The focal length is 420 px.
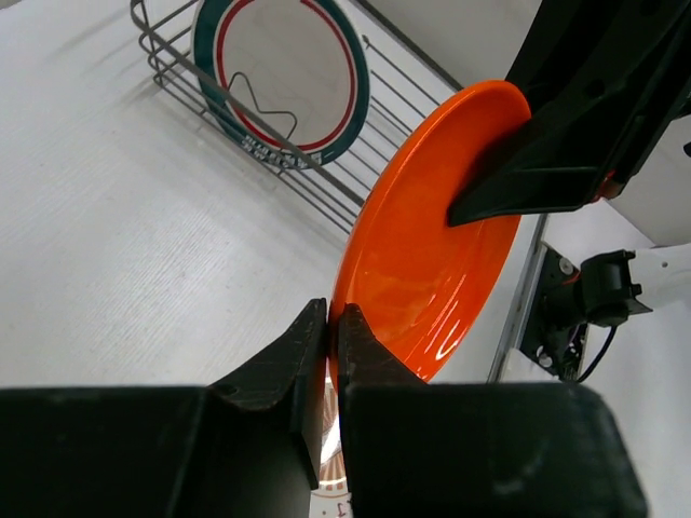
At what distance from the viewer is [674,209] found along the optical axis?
755mm

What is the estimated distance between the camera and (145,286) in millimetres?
411

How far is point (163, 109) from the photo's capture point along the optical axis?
47.8 cm

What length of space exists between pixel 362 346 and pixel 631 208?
878mm

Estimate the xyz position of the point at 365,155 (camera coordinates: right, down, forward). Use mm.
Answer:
(23, -150, 579)

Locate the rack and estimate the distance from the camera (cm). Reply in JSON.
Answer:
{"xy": [259, 146], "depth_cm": 48.9}

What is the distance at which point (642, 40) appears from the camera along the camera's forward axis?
6.39 inches

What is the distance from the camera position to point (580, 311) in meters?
0.577

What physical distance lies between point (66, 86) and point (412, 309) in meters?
0.454

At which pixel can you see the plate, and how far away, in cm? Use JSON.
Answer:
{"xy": [432, 248], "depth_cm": 19.4}

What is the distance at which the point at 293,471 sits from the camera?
0.066 meters

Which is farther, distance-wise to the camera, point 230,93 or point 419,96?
point 419,96

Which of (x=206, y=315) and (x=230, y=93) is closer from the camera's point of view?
(x=206, y=315)

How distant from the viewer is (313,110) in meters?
0.446

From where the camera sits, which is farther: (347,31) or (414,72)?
(414,72)

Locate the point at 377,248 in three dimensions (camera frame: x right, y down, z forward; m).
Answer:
(0.011, -0.006, 0.161)

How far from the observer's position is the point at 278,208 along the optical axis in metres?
0.500

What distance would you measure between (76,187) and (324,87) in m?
0.266

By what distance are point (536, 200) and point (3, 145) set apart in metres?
0.468
